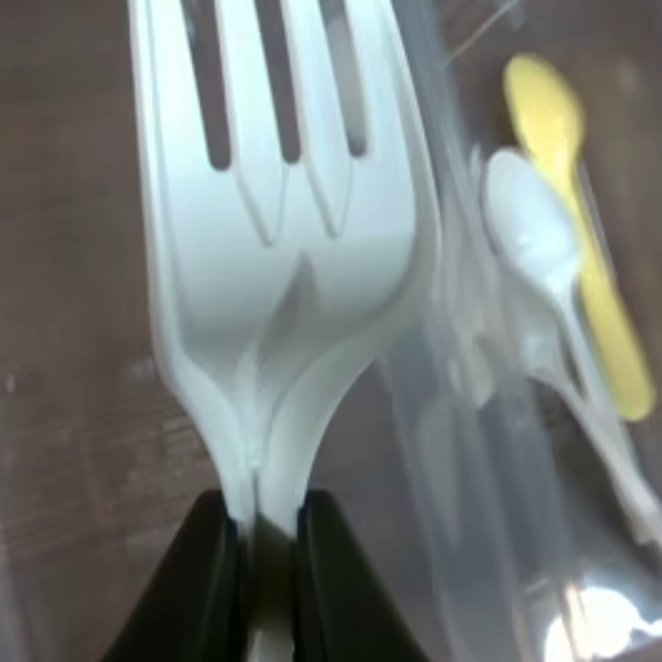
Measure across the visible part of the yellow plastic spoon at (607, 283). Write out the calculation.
Physical span ~ 15.8 cm
Edges: (525, 56), (652, 406)
Span in pixels = sqrt((652 - 525)**2 + (406 - 56)**2) = 372 px
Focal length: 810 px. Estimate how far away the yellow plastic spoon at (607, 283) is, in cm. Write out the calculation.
Distance = focal length * physical span / span in pixels = 810 * 15.8 / 372 = 34.4 cm
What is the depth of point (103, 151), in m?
0.30
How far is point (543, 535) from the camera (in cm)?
31.8
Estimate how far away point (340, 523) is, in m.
0.08
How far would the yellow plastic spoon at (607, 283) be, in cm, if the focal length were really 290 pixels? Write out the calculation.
Distance = focal length * physical span / span in pixels = 290 * 15.8 / 372 = 12.3 cm
